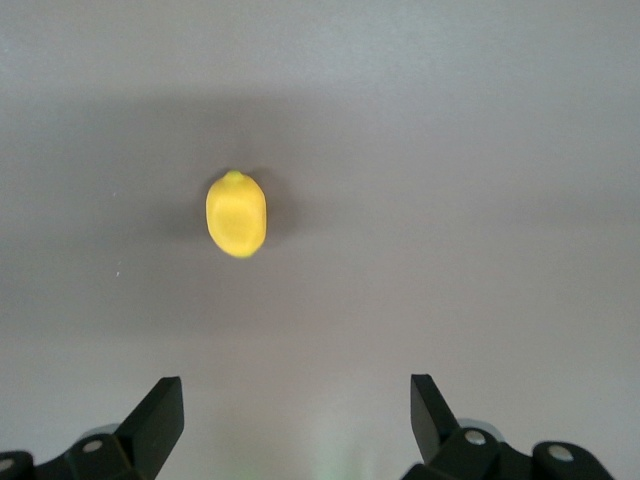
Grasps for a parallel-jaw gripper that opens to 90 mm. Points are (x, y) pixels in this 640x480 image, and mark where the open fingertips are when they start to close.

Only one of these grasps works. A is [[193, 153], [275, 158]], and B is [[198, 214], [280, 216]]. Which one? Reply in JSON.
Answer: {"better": "B", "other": "misses"}

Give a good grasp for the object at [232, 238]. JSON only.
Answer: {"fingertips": [[201, 212], [276, 210]]}

